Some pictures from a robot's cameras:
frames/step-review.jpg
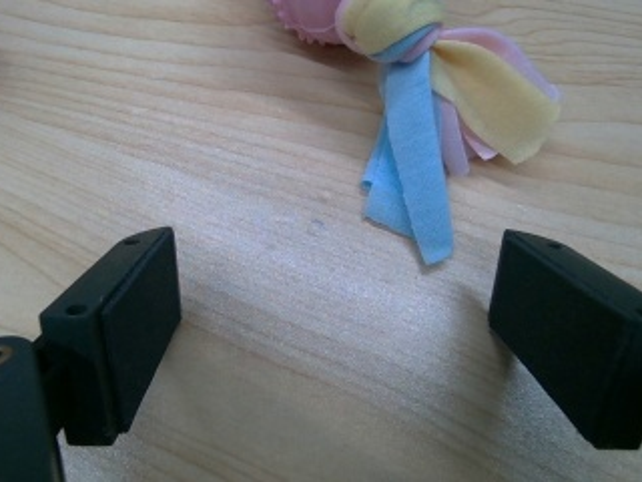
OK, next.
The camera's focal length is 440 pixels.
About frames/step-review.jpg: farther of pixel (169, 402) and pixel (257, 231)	Pixel (257, 231)
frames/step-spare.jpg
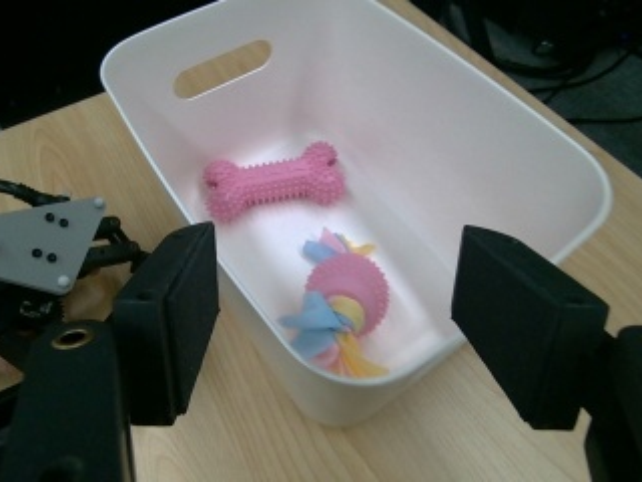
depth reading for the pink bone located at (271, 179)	14 in
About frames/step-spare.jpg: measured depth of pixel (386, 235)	14 in
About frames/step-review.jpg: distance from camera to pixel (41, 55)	5 in
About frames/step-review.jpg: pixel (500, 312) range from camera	4 in
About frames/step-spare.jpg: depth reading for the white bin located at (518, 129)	10 in
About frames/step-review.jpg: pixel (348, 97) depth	5 in
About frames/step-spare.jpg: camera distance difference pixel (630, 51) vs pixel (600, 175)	52 in
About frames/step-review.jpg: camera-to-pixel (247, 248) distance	4 in
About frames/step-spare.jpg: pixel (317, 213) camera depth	14 in
